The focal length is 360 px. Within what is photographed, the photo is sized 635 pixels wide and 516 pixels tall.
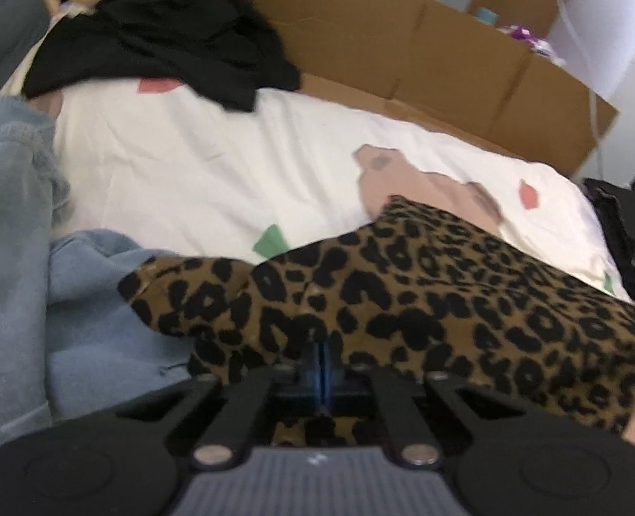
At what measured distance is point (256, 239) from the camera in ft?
0.986

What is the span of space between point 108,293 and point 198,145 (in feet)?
0.614

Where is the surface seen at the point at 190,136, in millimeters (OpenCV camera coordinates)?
(-130, -125, 335)

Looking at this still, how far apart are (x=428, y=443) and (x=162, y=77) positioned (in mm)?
425

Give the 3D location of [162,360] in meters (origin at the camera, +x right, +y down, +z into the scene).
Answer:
(-0.089, 0.058, 0.185)

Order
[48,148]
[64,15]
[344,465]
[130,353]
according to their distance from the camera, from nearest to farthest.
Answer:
[344,465] → [130,353] → [48,148] → [64,15]

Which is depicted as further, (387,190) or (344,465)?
(387,190)

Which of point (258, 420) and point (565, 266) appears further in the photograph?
point (565, 266)

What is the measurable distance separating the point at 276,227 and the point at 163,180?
0.383ft

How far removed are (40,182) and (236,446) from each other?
28.4 centimetres

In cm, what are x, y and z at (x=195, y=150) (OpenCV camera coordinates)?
(-12.1, -10.8, 33.2)

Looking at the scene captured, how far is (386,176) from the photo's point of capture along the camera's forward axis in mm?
413

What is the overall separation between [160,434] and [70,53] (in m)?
0.473

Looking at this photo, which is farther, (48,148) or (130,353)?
(48,148)

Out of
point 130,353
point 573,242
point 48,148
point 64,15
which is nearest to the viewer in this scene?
point 130,353

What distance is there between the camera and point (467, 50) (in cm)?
50.7

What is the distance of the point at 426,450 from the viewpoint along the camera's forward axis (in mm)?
59

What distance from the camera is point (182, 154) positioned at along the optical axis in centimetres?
32.5

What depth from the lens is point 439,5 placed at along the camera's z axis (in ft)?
1.510

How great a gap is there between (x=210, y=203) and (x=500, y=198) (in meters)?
0.397

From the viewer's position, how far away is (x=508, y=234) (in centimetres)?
41.8

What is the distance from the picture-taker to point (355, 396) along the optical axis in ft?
0.320

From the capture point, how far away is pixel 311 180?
14.53 inches
